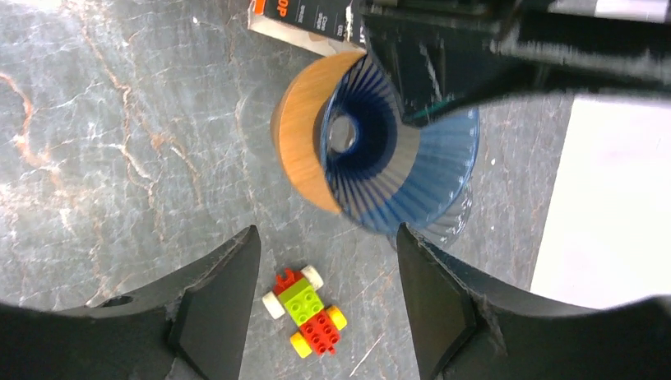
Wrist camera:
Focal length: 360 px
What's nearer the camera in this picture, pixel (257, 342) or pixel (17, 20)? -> pixel (17, 20)
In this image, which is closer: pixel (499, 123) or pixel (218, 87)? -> pixel (218, 87)
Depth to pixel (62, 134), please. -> 27.3 centimetres
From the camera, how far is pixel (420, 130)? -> 21.7 centimetres
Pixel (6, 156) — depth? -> 26.0 centimetres
